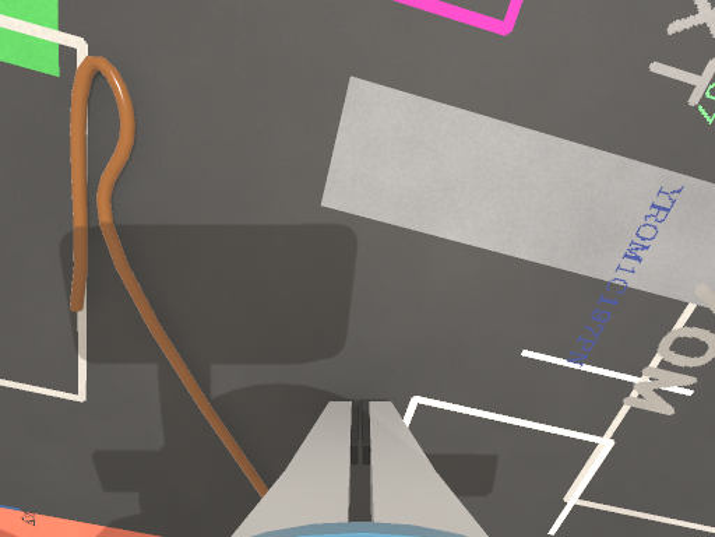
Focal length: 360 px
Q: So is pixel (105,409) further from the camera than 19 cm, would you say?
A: No
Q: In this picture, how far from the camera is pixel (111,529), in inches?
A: It's roughly 5.2 in from the lens.
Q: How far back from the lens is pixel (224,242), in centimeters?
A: Somewhere near 9.4 cm.
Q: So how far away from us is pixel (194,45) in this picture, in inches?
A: Approximately 3.1 in.
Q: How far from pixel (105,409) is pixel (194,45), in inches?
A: Approximately 4.2 in.
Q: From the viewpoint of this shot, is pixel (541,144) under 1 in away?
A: No
